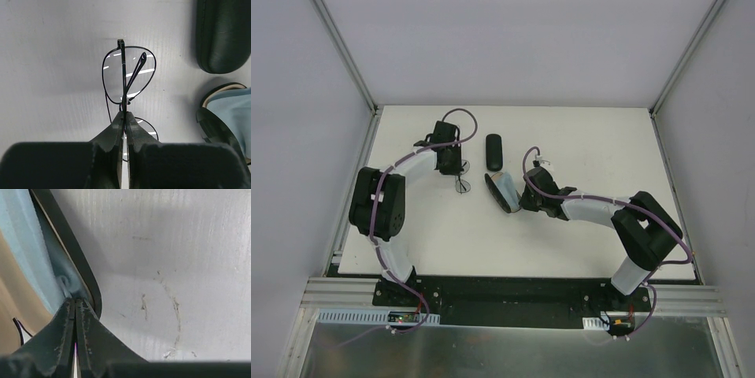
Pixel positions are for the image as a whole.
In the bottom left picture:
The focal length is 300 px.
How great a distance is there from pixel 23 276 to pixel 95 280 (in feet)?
0.131

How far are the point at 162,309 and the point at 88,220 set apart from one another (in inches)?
2.40

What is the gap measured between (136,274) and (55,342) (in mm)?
80

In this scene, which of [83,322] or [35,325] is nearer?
[83,322]

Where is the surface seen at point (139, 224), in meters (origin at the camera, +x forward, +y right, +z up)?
(0.152, 0.006, 0.029)

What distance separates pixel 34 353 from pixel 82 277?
0.079 m

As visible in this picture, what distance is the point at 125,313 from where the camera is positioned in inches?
6.60

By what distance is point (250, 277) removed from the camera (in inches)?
5.77

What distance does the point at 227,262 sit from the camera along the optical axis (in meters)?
0.147

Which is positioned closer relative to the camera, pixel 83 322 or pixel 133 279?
pixel 83 322

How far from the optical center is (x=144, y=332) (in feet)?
0.550

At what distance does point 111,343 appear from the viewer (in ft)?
0.296

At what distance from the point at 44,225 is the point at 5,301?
54 millimetres

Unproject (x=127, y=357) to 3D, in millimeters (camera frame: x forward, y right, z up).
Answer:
(80, 0, -19)

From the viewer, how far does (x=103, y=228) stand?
6.20 inches

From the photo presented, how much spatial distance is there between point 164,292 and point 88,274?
0.040 meters

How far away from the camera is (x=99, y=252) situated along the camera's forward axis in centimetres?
16.2

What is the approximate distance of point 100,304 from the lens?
168 millimetres

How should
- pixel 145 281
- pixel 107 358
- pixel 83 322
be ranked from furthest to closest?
pixel 145 281
pixel 83 322
pixel 107 358

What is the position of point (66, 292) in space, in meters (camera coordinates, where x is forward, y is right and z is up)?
(0.152, -0.030, -0.004)

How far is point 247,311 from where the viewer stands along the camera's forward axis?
0.151m

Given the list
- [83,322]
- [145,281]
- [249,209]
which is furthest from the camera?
[145,281]
